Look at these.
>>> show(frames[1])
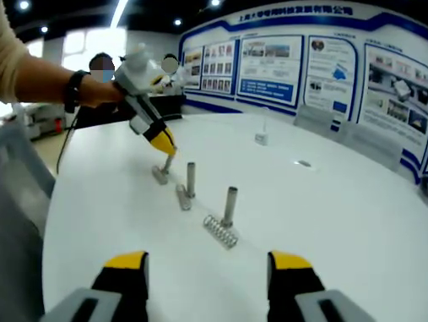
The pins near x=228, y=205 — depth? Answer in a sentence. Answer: From the lens, the pins near x=228, y=205 are about 21.3cm away.
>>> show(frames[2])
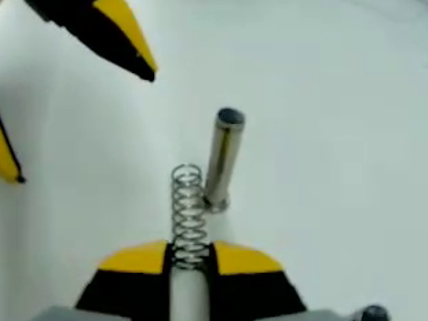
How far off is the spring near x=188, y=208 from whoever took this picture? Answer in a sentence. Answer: In camera coordinates, the spring near x=188, y=208 has a depth of 14.2cm.
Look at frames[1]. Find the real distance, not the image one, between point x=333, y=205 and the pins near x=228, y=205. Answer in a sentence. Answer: The actual distance between point x=333, y=205 and the pins near x=228, y=205 is close to 23.0cm.
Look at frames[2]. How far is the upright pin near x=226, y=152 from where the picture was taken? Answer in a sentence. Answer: Along the camera's viewing axis, the upright pin near x=226, y=152 is 11.2cm out.
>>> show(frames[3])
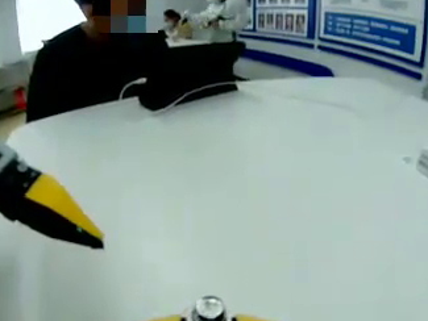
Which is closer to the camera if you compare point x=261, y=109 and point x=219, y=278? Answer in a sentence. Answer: Between point x=261, y=109 and point x=219, y=278, the one that comes first in depth is point x=219, y=278.
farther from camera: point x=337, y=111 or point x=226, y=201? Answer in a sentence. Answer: Comparing how far point x=337, y=111 and point x=226, y=201 are from the camera, the farther is point x=337, y=111.
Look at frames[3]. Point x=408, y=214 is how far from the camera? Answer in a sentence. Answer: In camera coordinates, point x=408, y=214 has a depth of 23.3cm.
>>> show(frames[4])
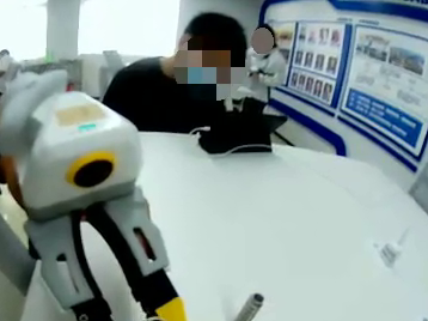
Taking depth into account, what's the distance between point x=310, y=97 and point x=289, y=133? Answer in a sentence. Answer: The actual distance between point x=310, y=97 and point x=289, y=133 is close to 70.1cm.
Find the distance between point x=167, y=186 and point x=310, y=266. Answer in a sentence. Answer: Point x=167, y=186 and point x=310, y=266 are 28.0cm apart.
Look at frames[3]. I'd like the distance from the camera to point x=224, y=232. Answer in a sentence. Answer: The estimated depth of point x=224, y=232 from the camera is 22.5cm.
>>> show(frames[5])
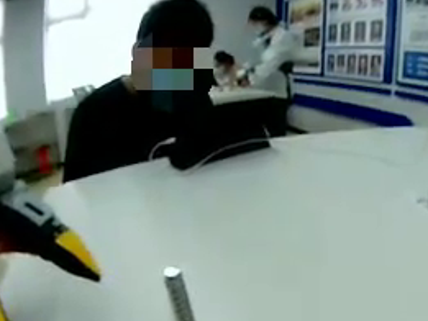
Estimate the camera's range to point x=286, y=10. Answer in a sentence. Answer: The distance between the lens and point x=286, y=10 is 447.5cm.
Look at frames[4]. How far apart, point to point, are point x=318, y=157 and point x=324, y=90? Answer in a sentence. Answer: The real-world distance between point x=318, y=157 and point x=324, y=90 is approximately 247.3cm.
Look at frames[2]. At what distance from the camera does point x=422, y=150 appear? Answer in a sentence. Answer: As far as I can tell, point x=422, y=150 is 19.4cm from the camera.
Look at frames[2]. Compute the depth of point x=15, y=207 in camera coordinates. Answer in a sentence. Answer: The estimated depth of point x=15, y=207 from the camera is 12.7cm.
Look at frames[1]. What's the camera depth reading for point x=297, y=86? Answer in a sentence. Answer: From the lens, point x=297, y=86 is about 202.4cm away.
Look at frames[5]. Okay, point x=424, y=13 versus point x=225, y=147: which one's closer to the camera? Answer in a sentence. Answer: Comparing how far point x=424, y=13 and point x=225, y=147 are from the camera, the nearer is point x=225, y=147.
